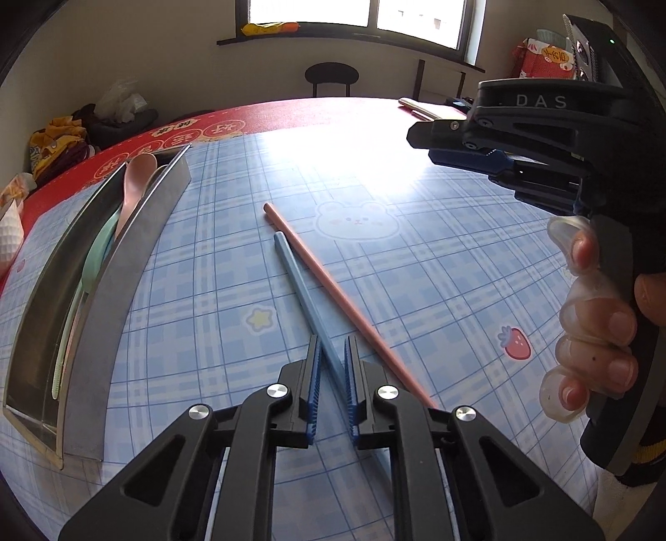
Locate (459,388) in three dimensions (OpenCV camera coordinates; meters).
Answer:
(0.070, 0.061, 0.118)

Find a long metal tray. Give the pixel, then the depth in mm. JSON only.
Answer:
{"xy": [137, 254], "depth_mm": 145}

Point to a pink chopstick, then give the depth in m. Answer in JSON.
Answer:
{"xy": [333, 286], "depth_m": 0.151}

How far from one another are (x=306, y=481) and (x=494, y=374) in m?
0.119

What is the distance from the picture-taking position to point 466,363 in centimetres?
12.8

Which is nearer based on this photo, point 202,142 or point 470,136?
point 470,136

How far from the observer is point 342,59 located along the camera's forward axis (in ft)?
2.968

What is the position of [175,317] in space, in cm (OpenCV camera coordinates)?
(-9.5, 2.5, 13.6)

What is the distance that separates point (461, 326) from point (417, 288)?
38mm

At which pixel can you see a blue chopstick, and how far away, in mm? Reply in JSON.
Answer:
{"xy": [305, 300], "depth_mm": 145}

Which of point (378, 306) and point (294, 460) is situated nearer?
point (294, 460)

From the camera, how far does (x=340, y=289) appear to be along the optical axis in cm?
15.1

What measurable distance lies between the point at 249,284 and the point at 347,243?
73 millimetres

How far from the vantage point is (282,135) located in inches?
12.04

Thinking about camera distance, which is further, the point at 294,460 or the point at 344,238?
the point at 344,238

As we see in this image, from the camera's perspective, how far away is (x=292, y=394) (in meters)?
0.079

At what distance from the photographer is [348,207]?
207 millimetres

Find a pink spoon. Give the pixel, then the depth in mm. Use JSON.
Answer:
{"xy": [135, 182], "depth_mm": 182}

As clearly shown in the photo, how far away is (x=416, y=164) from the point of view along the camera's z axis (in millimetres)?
272

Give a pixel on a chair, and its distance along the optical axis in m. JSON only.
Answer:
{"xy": [331, 76], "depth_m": 0.902}

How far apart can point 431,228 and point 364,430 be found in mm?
174

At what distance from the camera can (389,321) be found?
0.143 metres
